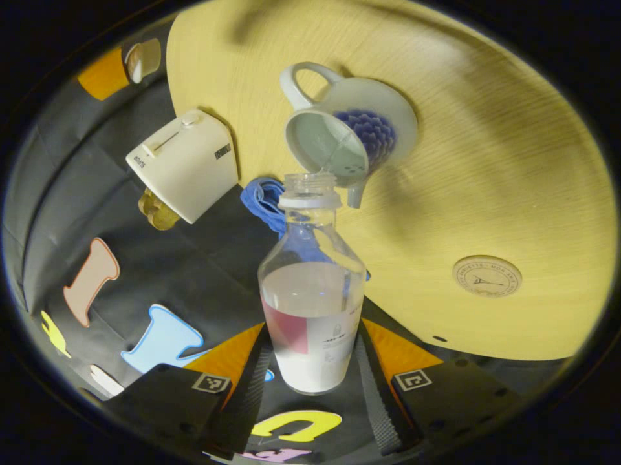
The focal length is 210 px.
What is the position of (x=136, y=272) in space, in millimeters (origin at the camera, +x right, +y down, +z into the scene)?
(-445, 113, 381)

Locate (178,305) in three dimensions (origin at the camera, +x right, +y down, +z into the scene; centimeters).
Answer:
(-33.2, 20.6, 41.1)

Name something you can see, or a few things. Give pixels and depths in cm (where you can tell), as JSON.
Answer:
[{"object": "toaster", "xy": [184, 165], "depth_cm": 25.7}, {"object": "coaster", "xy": [488, 275]}, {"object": "teapot", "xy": [351, 139]}, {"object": "table", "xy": [511, 161]}, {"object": "blue towel", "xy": [265, 201], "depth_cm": 35.6}, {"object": "bottle", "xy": [311, 303], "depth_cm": 8.9}]

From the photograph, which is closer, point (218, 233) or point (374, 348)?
point (374, 348)

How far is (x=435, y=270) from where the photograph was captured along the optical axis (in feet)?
0.871

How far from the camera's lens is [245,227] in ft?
1.601

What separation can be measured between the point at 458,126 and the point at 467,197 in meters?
0.076

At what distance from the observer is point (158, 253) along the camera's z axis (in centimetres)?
40.7

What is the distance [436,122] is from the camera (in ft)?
0.359

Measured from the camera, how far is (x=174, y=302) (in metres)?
0.409

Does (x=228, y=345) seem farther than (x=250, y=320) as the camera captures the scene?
No

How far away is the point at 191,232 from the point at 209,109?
1.055 ft

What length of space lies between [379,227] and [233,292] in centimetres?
38.0

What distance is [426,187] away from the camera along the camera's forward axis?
0.562 ft

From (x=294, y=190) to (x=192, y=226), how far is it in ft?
1.474

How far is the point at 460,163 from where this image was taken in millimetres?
123

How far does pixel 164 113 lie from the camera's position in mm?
381

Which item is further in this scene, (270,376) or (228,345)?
(270,376)
